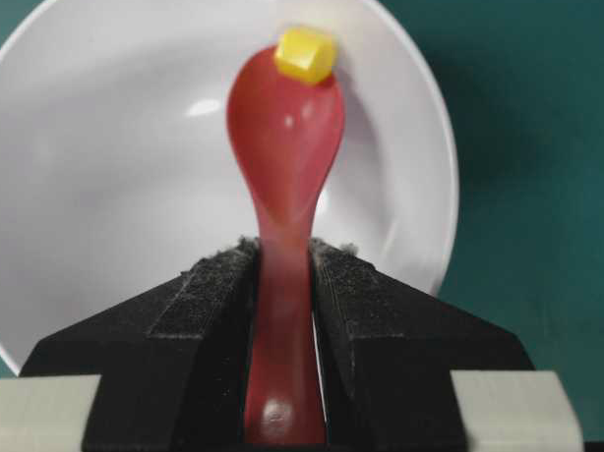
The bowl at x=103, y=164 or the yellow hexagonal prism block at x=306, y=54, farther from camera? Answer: The bowl
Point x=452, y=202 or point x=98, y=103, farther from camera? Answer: Point x=98, y=103
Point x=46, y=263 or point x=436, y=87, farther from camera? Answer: Point x=46, y=263
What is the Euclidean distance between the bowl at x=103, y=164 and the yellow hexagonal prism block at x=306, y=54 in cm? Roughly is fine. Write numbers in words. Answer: Nine centimetres
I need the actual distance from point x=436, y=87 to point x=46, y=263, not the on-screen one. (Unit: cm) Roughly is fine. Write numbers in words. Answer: Fourteen centimetres
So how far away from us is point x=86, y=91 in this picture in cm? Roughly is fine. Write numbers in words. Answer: Twenty-two centimetres
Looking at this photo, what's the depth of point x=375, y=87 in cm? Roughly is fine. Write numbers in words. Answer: Twenty-one centimetres
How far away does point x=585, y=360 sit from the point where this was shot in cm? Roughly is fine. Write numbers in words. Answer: Twenty-four centimetres
